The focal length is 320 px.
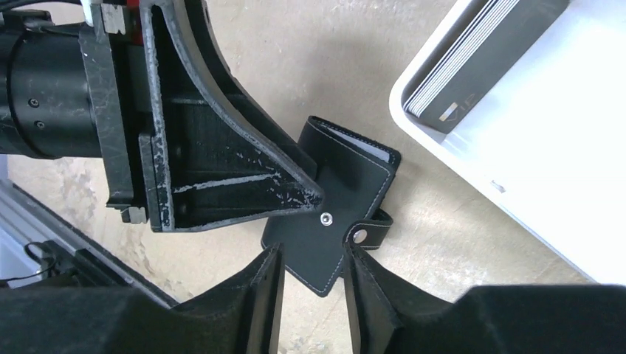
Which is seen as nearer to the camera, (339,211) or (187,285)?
(339,211)

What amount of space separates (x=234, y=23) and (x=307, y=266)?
0.205m

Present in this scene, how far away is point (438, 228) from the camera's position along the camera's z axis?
20.8cm

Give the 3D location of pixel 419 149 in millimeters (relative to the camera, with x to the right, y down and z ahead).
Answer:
(66, -20, 207)

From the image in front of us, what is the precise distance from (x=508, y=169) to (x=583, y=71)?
6.0 centimetres

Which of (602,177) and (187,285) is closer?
(602,177)

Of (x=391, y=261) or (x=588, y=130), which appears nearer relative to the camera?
(x=588, y=130)

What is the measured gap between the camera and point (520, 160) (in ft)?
0.595

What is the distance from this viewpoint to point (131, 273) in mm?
386

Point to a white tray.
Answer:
(472, 169)

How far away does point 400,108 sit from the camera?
0.496 ft

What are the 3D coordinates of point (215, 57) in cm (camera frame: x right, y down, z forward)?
(-5.5, -6.5, 17.0)

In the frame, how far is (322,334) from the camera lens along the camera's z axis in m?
0.262

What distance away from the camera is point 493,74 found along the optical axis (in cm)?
16.8

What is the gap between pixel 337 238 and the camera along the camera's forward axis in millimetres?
210

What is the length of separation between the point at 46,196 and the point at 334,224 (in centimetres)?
48.5

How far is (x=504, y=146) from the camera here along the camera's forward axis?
0.604 feet

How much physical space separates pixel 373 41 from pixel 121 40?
0.151 meters

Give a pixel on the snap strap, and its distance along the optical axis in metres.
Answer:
[366,232], 0.194 metres
